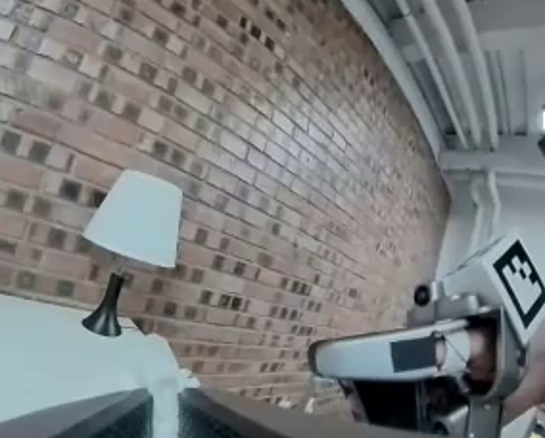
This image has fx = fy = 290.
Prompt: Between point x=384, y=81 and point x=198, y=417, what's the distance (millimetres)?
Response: ~1987 mm

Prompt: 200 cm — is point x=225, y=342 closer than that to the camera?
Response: Yes

